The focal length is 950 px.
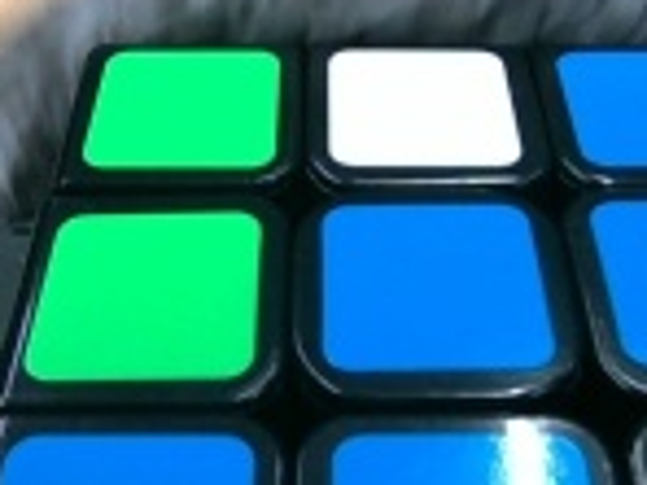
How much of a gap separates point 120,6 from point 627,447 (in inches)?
3.19

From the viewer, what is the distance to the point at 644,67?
3.84 inches

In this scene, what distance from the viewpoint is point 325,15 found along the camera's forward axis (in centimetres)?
11.6

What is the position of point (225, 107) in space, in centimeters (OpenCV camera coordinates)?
(-1.0, -1.3, 9.4)

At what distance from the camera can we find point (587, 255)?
0.080 meters

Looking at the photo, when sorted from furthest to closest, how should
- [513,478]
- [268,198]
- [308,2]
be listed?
[308,2]
[268,198]
[513,478]

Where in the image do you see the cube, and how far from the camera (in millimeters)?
[452, 360], 72 millimeters

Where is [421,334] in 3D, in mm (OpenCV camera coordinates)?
(8, 7, 74)

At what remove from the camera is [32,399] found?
0.072 m

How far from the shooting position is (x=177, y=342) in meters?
0.075

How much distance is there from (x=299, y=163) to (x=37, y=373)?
0.101 ft

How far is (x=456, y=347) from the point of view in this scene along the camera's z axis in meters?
0.073

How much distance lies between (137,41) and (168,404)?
0.056 metres

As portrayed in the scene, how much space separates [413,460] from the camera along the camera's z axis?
0.066m

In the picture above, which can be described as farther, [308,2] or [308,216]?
[308,2]

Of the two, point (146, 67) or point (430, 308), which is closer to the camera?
point (430, 308)

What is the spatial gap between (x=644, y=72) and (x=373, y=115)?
2.8 cm

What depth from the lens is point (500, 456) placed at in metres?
0.066
